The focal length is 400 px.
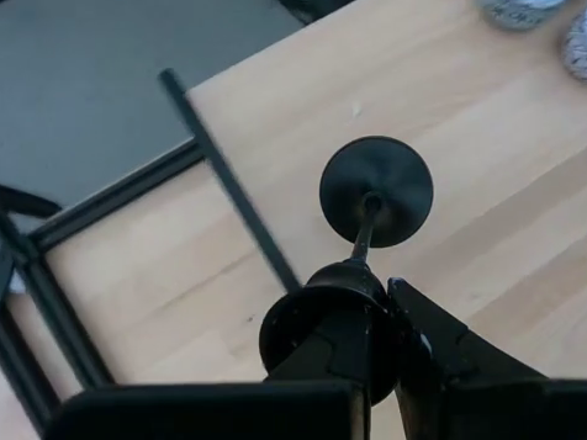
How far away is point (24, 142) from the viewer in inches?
53.27

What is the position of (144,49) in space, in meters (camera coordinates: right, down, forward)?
(-0.488, -0.564, 1.378)

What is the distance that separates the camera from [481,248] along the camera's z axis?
427mm

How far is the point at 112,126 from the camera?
1347 mm

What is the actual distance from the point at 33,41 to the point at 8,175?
1.483 feet

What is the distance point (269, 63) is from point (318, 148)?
0.250 ft

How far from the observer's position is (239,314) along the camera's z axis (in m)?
0.43

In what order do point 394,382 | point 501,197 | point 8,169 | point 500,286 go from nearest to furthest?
point 394,382 → point 501,197 → point 500,286 → point 8,169

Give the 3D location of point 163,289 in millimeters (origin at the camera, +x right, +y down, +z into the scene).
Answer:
(-135, 73, 433)

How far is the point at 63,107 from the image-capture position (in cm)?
136.2

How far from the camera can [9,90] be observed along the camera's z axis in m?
1.38

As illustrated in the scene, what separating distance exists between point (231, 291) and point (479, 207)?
26.3cm

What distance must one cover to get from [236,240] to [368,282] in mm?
352

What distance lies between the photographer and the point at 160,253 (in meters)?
0.44

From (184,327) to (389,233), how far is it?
1.044 feet

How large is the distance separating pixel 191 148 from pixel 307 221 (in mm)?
206

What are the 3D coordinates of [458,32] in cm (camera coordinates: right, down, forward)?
(13.1, -14.9, 30.5)

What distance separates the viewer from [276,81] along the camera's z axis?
30.4 centimetres

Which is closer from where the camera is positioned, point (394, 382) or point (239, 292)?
point (394, 382)

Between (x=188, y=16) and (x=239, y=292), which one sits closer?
(x=239, y=292)

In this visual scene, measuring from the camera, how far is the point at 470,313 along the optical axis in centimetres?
41.8

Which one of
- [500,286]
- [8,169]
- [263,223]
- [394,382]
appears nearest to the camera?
[394,382]

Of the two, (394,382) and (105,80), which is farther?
(105,80)
